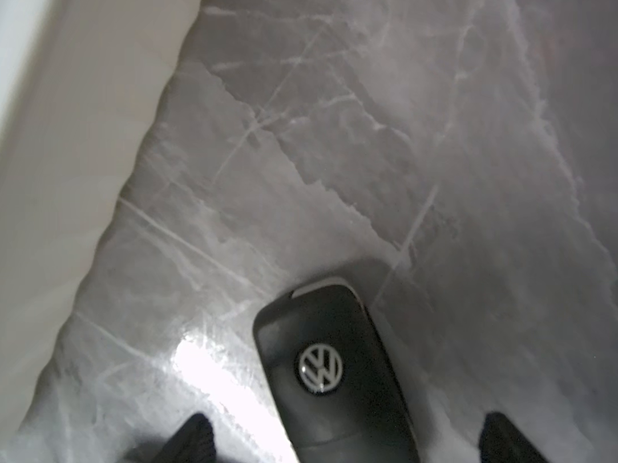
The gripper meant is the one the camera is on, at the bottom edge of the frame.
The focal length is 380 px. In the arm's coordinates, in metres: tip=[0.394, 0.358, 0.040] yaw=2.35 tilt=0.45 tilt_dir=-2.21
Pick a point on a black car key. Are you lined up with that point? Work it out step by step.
Black car key: at (339, 393)
Going straight down, the gripper lands at: (334, 419)
Error right in the image ≈ 0.001 m
Error up in the image ≈ 0.006 m
Image right, in the arm's axes = (cos(yaw), sin(yaw)) = (cos(2.35), sin(2.35)) = (-0.703, 0.711)
Image up, in the arm's axes = (-sin(yaw), cos(yaw)) = (-0.711, -0.703)
Move = error right * image right + error up * image up = 0.001 * (-0.703, 0.711) + 0.006 * (-0.711, -0.703) = (-0.005, -0.004) m
New position = tip + move = (0.394, 0.358) + (-0.005, -0.004) = (0.389, 0.354) m
Distance to move = sqrt((-0.005)^2 + (-0.004)^2) = 0.006 m
Lined up (within 0.02 m)? 0.006 < 0.02, so yes
